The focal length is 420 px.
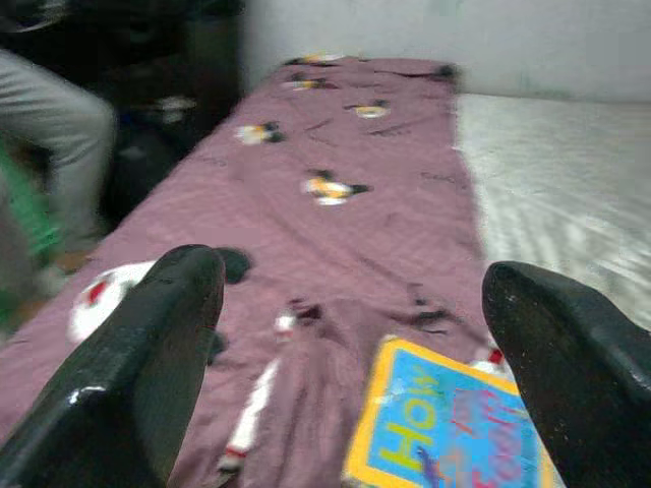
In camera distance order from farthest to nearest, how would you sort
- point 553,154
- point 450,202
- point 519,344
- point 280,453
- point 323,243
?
point 553,154 > point 450,202 > point 323,243 > point 280,453 > point 519,344

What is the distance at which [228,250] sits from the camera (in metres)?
0.650

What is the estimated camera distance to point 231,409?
38.8cm

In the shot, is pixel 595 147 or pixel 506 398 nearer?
pixel 506 398

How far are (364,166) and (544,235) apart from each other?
37.8cm

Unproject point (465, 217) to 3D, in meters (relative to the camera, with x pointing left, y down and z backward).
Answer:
(-0.247, -0.046, -0.730)

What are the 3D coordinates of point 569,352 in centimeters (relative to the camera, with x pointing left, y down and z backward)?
(-4.1, 1.9, -6.9)

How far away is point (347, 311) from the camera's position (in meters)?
0.469

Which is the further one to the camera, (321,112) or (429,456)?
(321,112)

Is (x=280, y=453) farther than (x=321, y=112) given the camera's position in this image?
No

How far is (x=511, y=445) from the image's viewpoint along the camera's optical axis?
1.321ft

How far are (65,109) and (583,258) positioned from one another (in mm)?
1165

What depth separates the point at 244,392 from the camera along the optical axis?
1.355ft

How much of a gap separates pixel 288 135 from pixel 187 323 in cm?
99.1

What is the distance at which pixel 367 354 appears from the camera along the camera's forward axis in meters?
0.440

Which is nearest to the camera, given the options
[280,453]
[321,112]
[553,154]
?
[280,453]

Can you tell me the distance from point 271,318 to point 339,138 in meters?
0.602

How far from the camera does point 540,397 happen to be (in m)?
0.079

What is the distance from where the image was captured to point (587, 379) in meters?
0.064

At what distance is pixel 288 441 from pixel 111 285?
0.374m

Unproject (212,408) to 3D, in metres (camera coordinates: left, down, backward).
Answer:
(0.110, 0.159, -0.395)

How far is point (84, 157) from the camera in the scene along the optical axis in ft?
3.493
